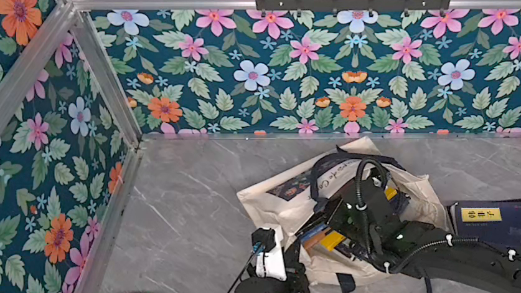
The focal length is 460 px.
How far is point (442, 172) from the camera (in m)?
1.154
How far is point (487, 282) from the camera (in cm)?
55.9
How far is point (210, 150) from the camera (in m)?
1.211
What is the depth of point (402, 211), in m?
1.030
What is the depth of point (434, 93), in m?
1.167
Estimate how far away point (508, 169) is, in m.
1.157
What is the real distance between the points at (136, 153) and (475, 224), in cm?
89.4
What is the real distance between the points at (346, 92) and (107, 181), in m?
0.648
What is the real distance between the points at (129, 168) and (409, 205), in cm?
74.5
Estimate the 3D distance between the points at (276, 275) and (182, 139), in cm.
64.7
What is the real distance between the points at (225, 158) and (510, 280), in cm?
83.3
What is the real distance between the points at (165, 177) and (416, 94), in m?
0.669
